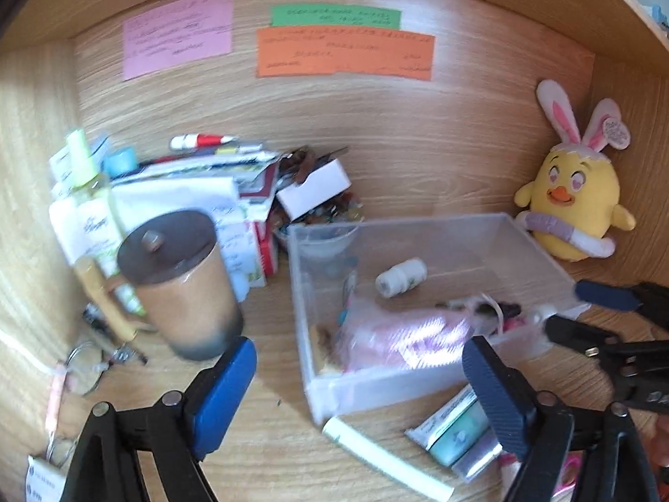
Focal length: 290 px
**Question:** From this photo, how wide is the white pill bottle? Use centimeters. Return JSON.
**Answer:** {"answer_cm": 2.9}

**Question:** I need to know which of the white pill bottle and the white stick is farther from the camera. Return JSON.
**Answer:** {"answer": "white pill bottle"}

**Question:** depth check: the brown lidded mug vs the pink bag, which is farther
Return JSON.
**Answer:** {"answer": "brown lidded mug"}

